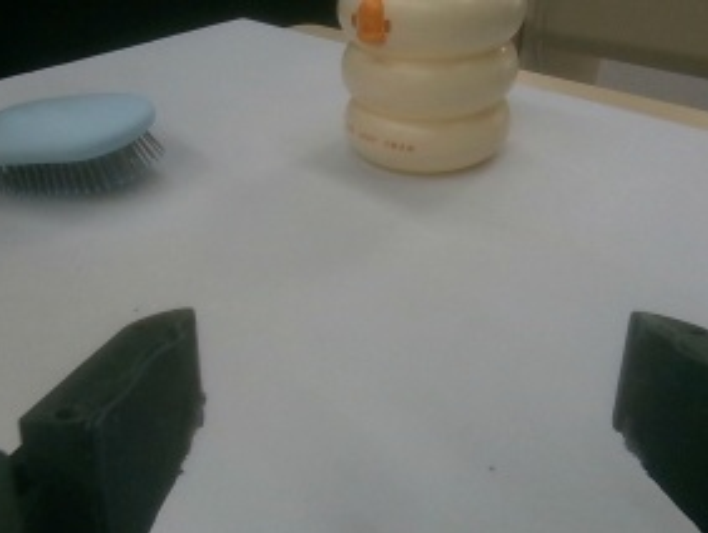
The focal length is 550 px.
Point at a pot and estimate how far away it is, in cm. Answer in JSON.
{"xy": [430, 86], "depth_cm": 29.2}
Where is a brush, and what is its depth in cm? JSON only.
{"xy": [59, 134], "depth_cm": 31.7}
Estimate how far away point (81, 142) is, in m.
0.318
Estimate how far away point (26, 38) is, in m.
0.753
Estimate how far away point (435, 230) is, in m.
0.286
